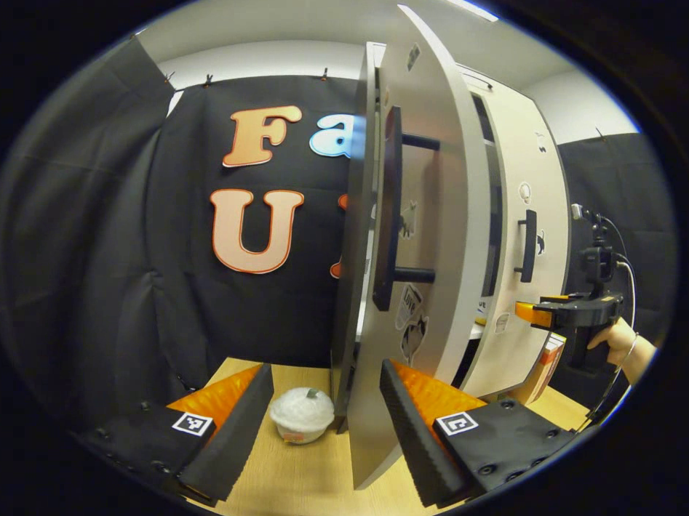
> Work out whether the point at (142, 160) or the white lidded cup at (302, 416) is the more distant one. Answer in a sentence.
I think the point at (142, 160).
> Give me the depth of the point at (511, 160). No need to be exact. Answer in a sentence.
Its depth is about 16 inches.
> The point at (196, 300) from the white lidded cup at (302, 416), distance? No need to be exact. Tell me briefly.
Best guess: 26 inches.
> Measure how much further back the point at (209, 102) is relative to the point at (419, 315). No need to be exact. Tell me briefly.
Something like 20 inches.
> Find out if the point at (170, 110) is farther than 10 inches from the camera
yes
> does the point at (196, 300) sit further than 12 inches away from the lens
yes
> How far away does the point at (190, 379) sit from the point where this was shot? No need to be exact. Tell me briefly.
Roughly 28 inches from the viewpoint.
